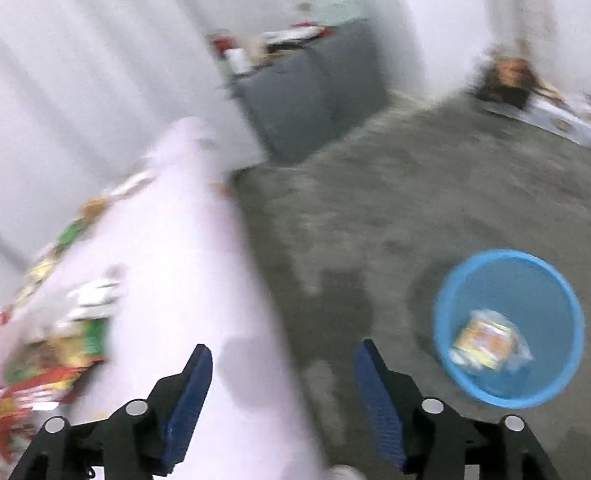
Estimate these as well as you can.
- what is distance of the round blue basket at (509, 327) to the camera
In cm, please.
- I'd estimate 43.9 cm.
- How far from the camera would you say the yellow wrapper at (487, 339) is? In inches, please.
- The yellow wrapper at (487, 339) sits about 17.1 in away.
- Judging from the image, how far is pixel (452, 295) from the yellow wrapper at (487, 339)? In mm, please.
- My estimate is 151 mm.
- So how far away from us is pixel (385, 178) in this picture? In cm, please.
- It's 91.9 cm away.
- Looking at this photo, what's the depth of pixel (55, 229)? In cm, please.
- 98.0 cm.
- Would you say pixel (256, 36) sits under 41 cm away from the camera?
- nope
